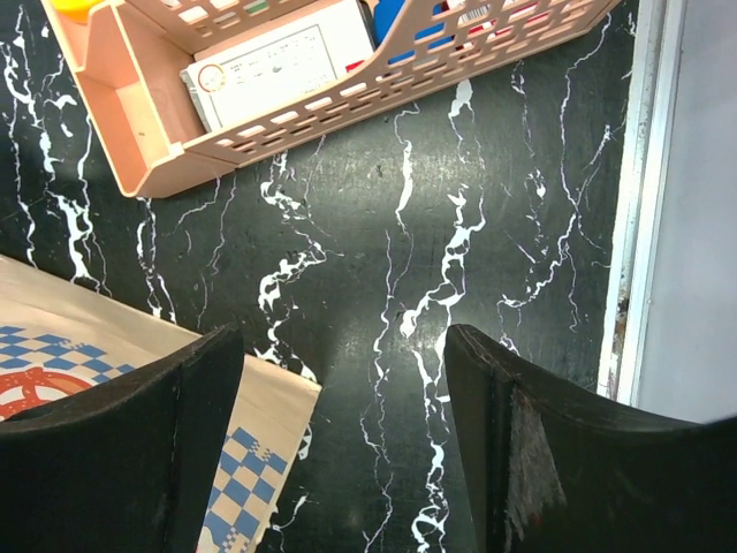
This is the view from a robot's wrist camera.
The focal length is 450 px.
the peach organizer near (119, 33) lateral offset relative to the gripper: Left 131 mm.
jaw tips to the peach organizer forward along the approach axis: 190 mm.
